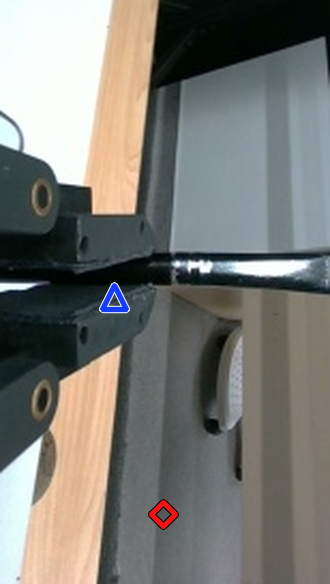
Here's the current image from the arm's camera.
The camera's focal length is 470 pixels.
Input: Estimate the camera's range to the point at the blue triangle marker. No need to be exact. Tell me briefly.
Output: The point at the blue triangle marker sits 0.1 meters from the camera.
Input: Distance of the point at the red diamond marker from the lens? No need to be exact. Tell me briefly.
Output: The point at the red diamond marker is at a depth of 1.6 meters.
